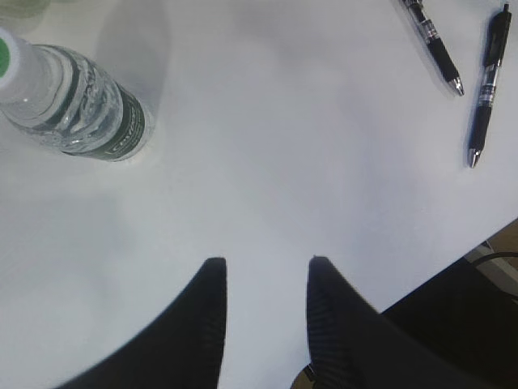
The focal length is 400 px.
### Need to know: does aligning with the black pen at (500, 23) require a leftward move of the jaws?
no

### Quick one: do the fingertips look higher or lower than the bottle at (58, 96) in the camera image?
lower

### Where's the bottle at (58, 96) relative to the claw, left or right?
left

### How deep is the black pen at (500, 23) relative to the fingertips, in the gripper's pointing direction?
27.9 cm

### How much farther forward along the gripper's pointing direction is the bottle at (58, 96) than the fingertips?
11.5 cm

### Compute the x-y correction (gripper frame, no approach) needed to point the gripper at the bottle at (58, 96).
left: 11.0 cm / up: 3.7 cm

